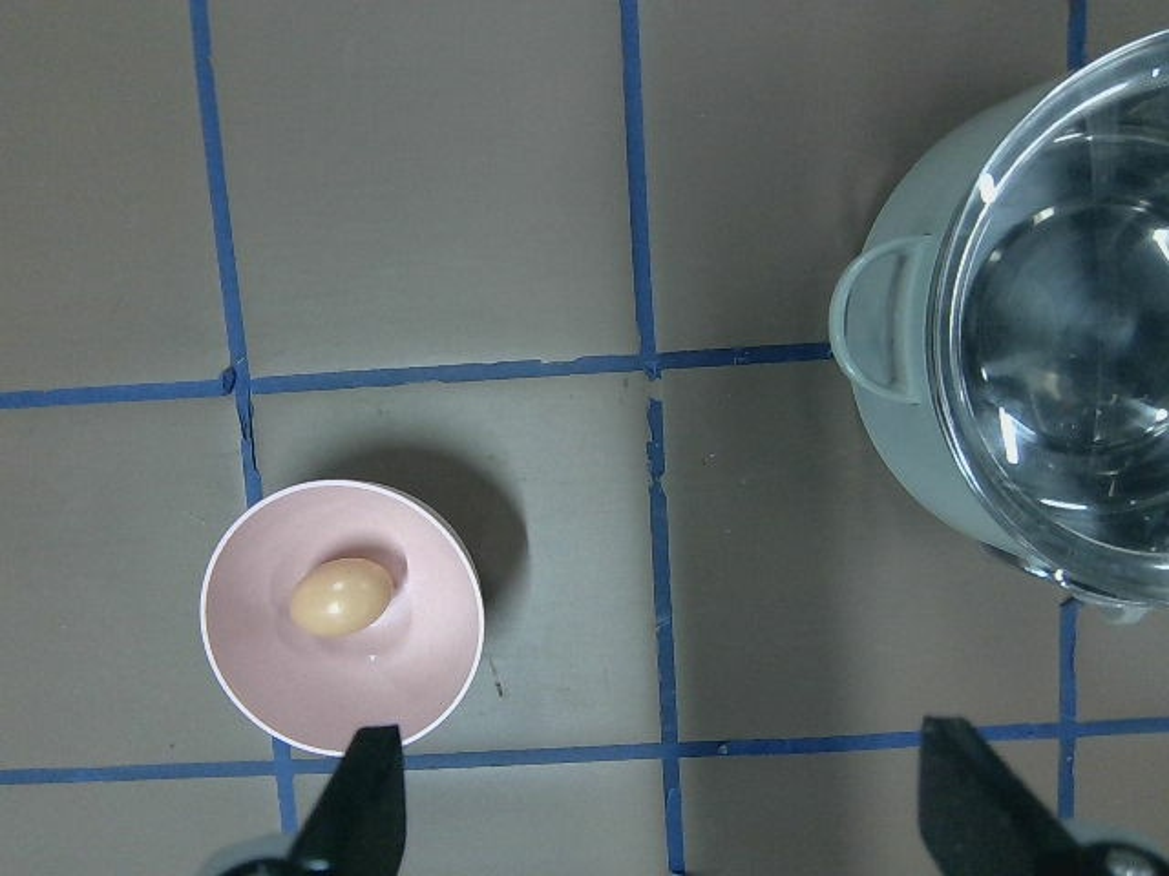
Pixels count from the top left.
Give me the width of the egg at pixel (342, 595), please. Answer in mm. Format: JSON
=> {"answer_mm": 57}
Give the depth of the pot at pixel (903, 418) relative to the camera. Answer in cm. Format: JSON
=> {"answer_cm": 39.8}
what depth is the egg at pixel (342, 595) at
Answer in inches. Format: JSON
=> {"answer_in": 18.5}
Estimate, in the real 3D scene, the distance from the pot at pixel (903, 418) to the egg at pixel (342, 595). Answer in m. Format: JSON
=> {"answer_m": 0.309}
